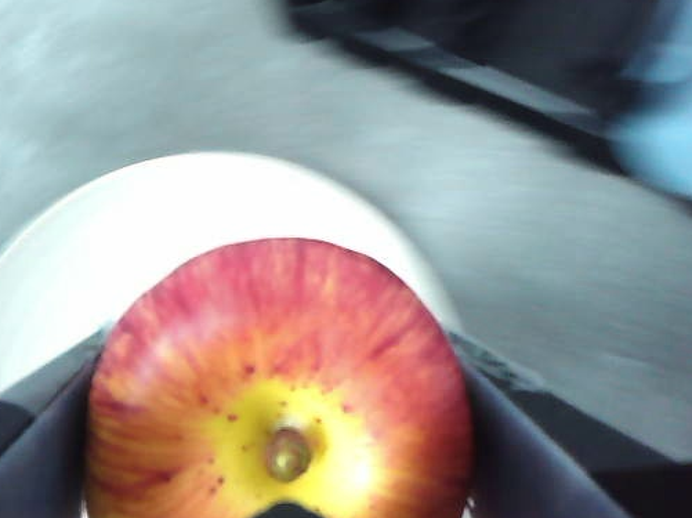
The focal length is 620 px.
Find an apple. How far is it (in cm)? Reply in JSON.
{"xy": [281, 372], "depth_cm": 10.0}
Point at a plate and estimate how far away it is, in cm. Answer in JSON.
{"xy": [78, 265], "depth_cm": 28.8}
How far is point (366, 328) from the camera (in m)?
0.103
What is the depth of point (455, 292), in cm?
25.5
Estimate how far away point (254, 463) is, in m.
0.098
